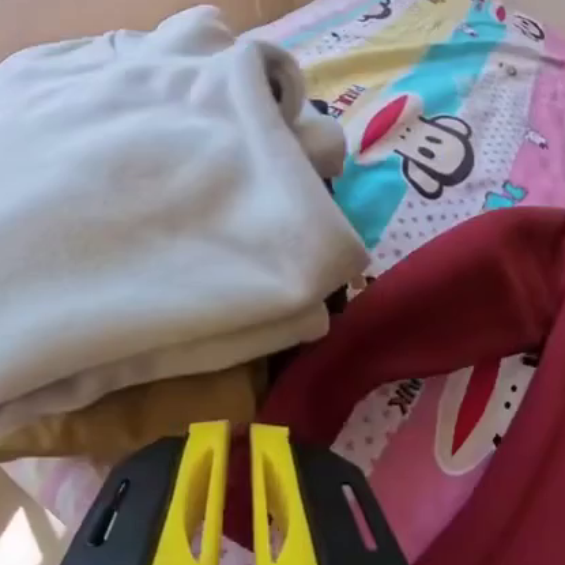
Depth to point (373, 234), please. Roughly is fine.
Approx. 42 centimeters.
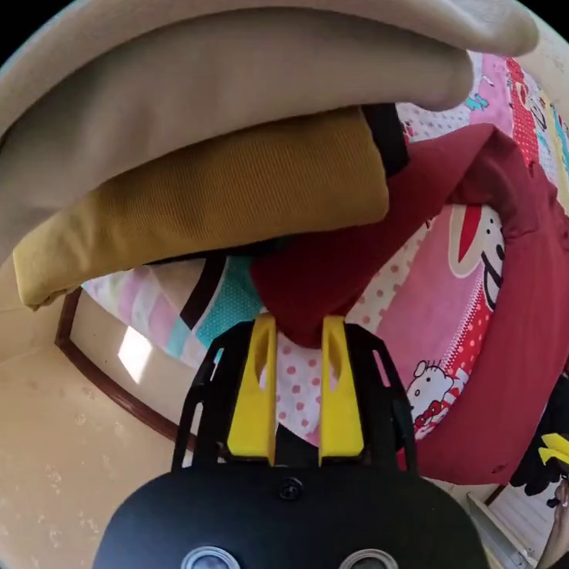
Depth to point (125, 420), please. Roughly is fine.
Approx. 75 centimeters.
